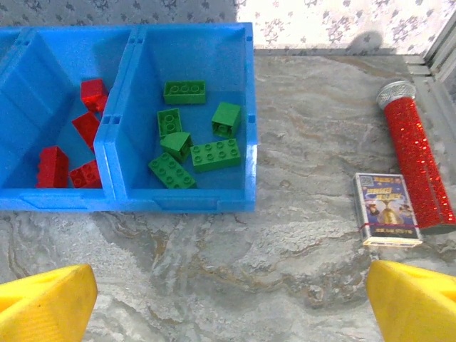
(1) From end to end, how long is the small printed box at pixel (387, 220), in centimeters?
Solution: 8.9
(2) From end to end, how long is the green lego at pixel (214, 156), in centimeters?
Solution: 6.2
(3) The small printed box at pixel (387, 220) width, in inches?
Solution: 2.5
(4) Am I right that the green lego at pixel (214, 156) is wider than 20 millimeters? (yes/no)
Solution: Yes.
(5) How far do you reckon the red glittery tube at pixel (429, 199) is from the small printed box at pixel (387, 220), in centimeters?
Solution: 5.3
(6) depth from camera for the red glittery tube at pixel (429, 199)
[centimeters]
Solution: 31.5
